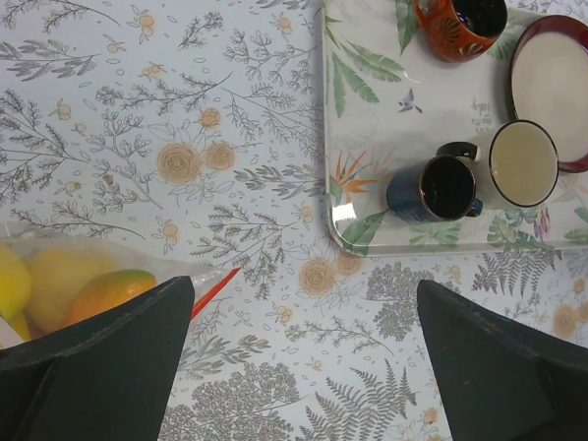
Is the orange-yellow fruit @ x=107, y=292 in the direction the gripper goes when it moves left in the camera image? yes
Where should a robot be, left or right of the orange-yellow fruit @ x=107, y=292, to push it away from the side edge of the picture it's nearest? left
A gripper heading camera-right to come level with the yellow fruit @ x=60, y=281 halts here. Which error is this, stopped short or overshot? overshot
